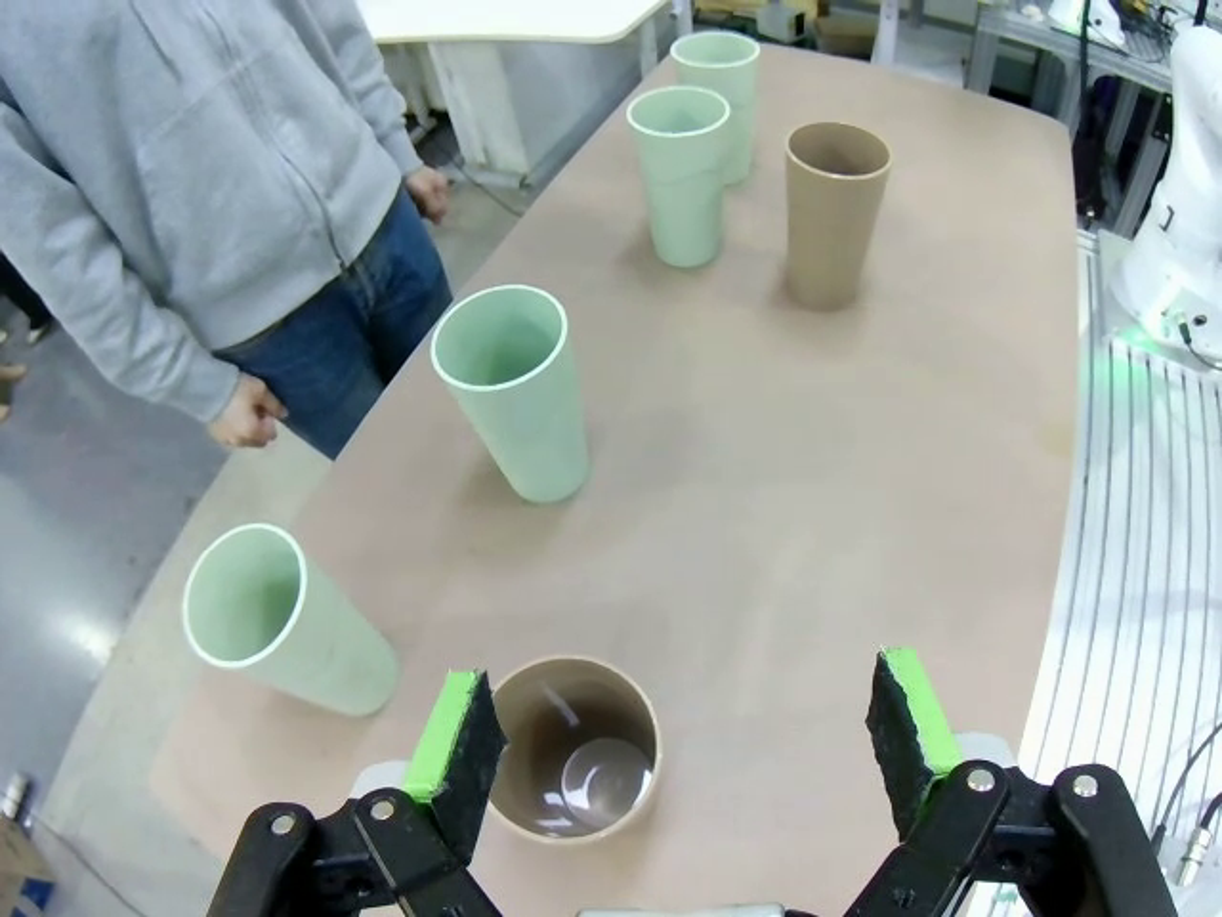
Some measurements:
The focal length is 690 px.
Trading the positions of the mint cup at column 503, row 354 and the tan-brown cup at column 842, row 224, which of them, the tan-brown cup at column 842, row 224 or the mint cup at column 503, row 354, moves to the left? the tan-brown cup
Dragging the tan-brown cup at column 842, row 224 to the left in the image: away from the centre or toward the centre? toward the centre
